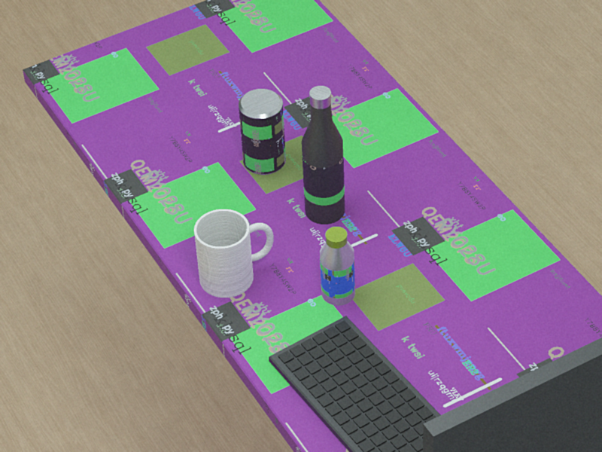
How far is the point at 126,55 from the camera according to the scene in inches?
119.08

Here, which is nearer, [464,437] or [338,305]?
[464,437]

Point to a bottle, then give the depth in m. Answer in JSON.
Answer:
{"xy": [323, 162], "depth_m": 2.642}

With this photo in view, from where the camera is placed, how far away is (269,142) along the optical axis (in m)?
2.762

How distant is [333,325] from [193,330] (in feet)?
3.373

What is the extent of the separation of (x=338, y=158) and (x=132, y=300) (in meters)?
1.077

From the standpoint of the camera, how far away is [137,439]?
338.1 centimetres

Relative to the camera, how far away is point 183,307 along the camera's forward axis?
3.608 meters

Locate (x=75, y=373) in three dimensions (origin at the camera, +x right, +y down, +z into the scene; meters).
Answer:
(-0.427, 0.279, 3.500)

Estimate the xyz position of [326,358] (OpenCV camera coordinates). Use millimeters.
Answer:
(35, 181, 2523)

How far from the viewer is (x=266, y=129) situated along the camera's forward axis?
2.741 metres

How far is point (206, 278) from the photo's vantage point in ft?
8.596

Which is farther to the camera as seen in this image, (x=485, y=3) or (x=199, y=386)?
(x=485, y=3)

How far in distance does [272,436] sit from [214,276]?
0.831m

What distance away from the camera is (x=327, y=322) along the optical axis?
2.594 m

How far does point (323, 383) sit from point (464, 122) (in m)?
1.561

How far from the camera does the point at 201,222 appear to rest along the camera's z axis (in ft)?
8.561
